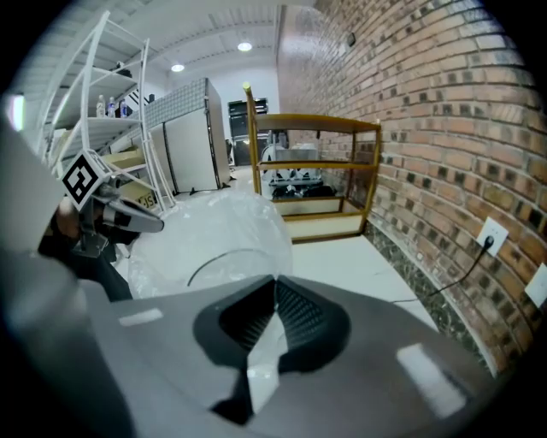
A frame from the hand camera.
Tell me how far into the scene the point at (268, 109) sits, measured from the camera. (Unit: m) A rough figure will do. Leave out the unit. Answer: 4.32
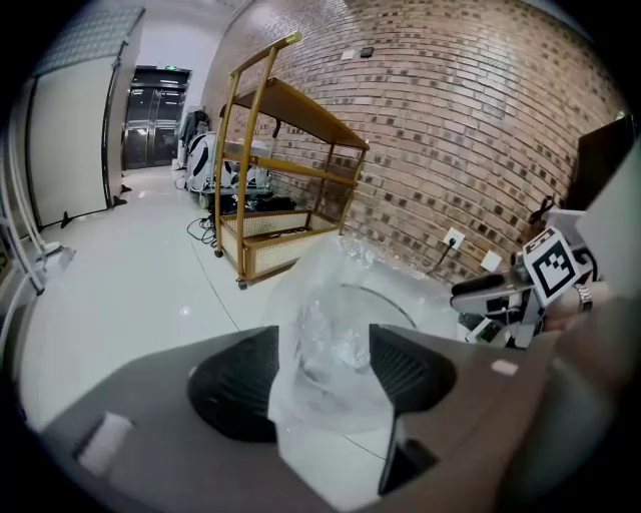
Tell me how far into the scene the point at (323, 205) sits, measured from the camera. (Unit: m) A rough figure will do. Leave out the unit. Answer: 1.06
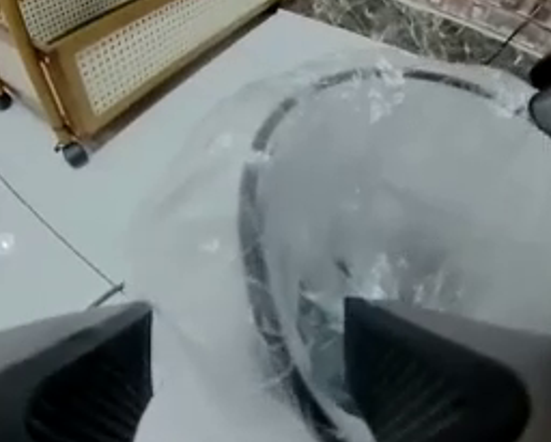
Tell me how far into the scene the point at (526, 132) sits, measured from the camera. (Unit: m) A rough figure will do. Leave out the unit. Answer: 0.19
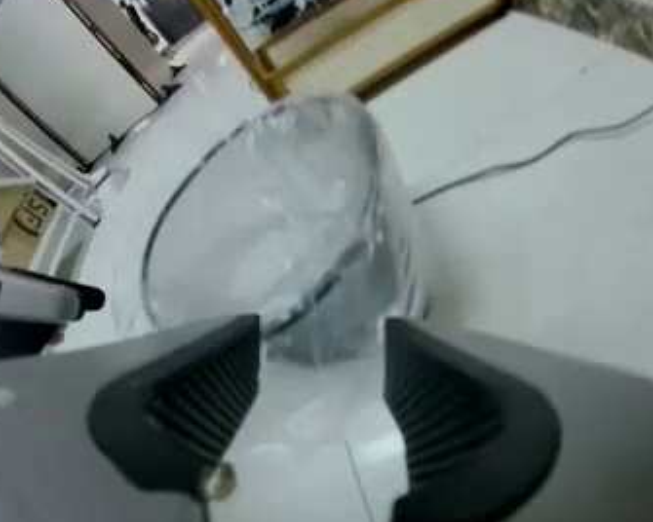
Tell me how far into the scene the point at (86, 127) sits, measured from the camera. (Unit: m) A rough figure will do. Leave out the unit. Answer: 1.61
